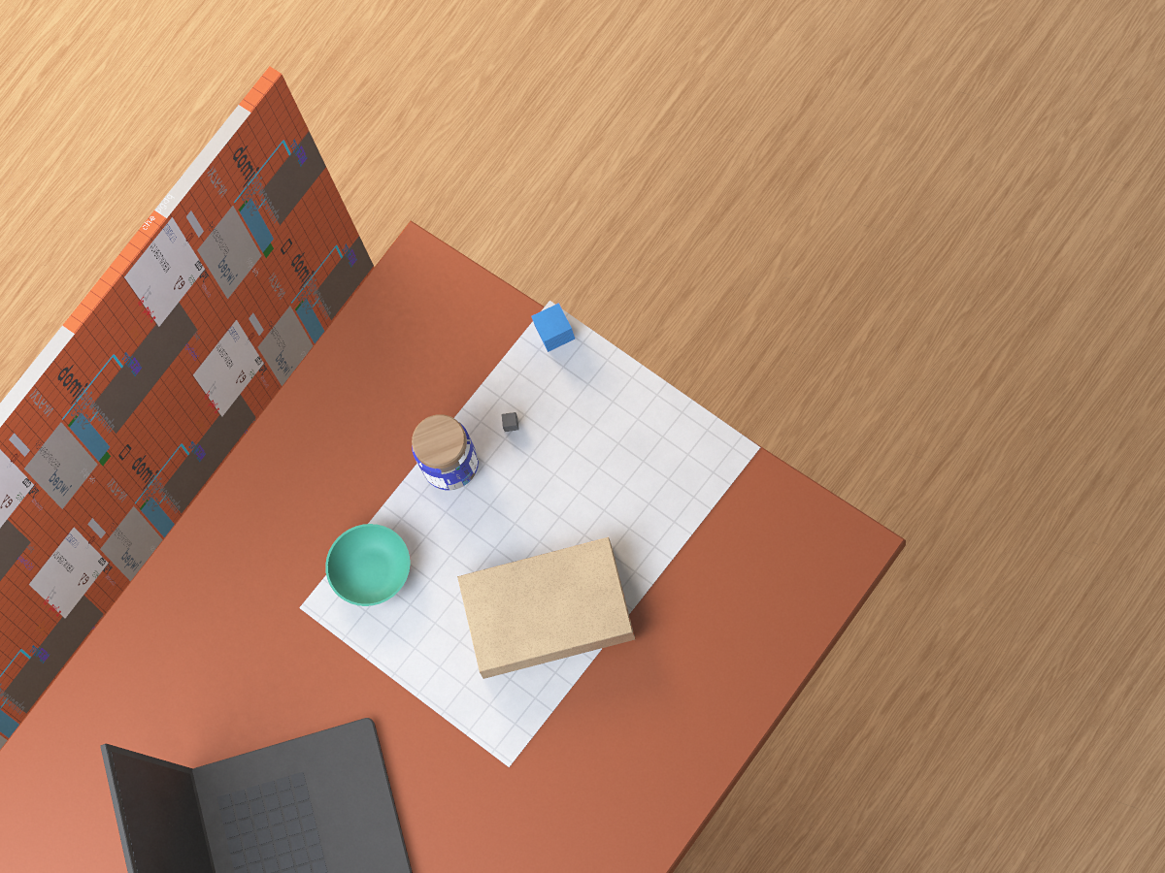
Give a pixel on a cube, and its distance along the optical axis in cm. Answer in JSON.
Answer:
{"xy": [510, 422], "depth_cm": 370.0}

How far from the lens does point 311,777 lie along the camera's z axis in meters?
3.59

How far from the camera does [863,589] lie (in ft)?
11.80

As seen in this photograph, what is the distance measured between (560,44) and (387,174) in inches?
13.93

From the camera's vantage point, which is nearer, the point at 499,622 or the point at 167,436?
the point at 499,622

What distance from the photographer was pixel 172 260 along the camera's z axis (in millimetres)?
3683

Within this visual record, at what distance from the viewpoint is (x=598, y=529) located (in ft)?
12.01

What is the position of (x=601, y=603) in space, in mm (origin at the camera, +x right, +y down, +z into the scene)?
(23, 206, 3591)

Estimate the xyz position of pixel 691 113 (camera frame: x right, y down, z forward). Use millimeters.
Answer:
(175, -517, 4668)

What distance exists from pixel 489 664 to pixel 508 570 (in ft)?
0.40

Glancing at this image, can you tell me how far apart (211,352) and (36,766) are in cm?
63.0

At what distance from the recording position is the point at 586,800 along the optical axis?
11.653ft

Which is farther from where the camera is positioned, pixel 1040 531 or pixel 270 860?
pixel 1040 531

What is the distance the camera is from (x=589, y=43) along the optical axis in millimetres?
4730

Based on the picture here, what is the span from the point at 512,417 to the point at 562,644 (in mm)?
312

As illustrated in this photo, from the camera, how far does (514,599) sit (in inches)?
141.94

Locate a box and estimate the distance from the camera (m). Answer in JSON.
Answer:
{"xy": [546, 608], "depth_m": 3.597}

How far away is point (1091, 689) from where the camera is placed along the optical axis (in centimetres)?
429.5

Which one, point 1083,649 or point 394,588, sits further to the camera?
point 1083,649
